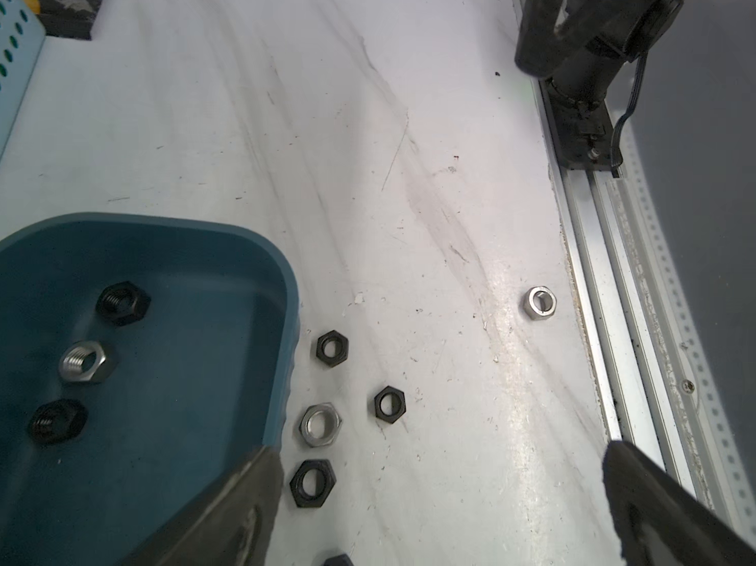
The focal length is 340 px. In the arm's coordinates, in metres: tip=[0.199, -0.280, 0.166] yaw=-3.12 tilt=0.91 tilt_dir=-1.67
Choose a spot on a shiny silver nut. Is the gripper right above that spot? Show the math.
Shiny silver nut: at (539, 299)
Spot straight below the gripper: (394, 439)
Offset right in the image: about 0.118 m
Offset up in the image: about 0.098 m
Image right, in the arm's axes = (cos(yaw), sin(yaw)) = (cos(-3.12), sin(-3.12)) = (-1.000, -0.022)
Image up, in the arm's axes = (-sin(yaw), cos(yaw)) = (0.022, -1.000)
Move = offset right * image right + offset up * image up = 0.118 * (-1.000, -0.022) + 0.098 * (0.022, -1.000) = (-0.116, -0.101) m
Target = tip + move = (0.199, -0.280) + (-0.116, -0.101) = (0.083, -0.381) m
Length of the move = sqrt((-0.116)^2 + (-0.101)^2) = 0.154 m
Lined up (within 0.02 m)? 0.154 >= 0.02, so no
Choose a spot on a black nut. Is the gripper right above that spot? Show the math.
Black nut: at (121, 305)
Spot straight below the gripper: (394, 439)
Offset right in the image: about -0.182 m
Offset up in the image: about 0.075 m
Image right, in the arm's axes = (cos(yaw), sin(yaw)) = (cos(-3.12), sin(-3.12)) = (-1.000, -0.022)
Image up, in the arm's axes = (-sin(yaw), cos(yaw)) = (0.022, -1.000)
Move = offset right * image right + offset up * image up = -0.182 * (-1.000, -0.022) + 0.075 * (0.022, -1.000) = (0.184, -0.071) m
Target = tip + move = (0.199, -0.280) + (0.184, -0.071) = (0.383, -0.351) m
Length of the move = sqrt(0.184^2 + (-0.071)^2) = 0.197 m
Lined up (within 0.02 m)? 0.197 >= 0.02, so no
